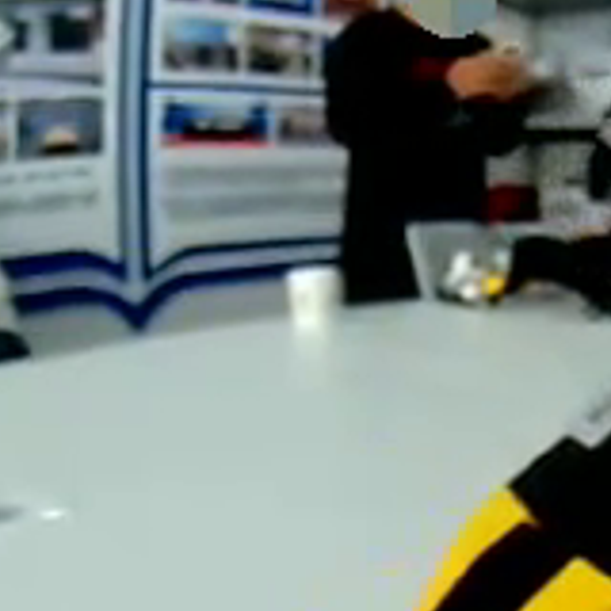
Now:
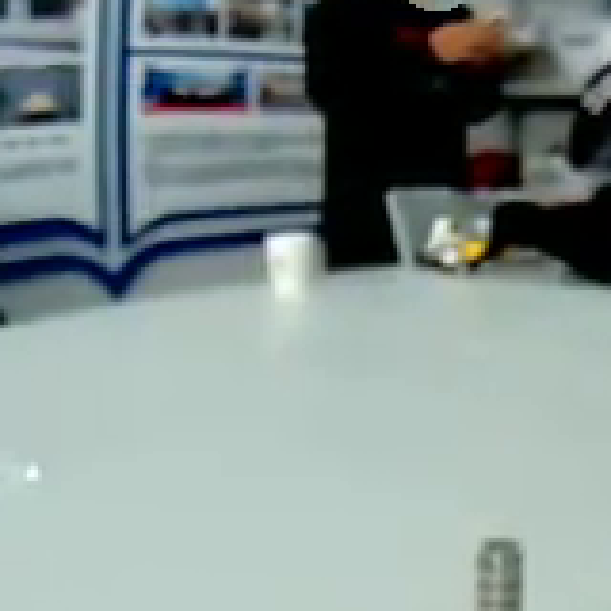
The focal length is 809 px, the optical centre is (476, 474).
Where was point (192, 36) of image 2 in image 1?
[212, 69]
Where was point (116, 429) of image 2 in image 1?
[143, 466]
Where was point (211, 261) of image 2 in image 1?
[233, 294]
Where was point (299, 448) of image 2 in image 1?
[326, 487]
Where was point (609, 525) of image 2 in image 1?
out of view
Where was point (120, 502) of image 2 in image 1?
[149, 539]
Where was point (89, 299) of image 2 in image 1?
[112, 332]
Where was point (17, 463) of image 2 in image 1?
[43, 499]
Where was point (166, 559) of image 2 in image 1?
[196, 597]
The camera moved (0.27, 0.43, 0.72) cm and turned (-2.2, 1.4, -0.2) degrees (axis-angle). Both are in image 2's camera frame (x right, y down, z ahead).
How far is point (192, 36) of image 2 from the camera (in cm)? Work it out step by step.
In image 1: (212, 69)
Lens distortion: too large to triangulate
Estimated depth ≈ 209.8 cm
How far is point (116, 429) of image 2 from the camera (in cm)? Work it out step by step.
In image 1: (143, 466)
Lens distortion: too large to triangulate
Estimated depth ≈ 53.2 cm
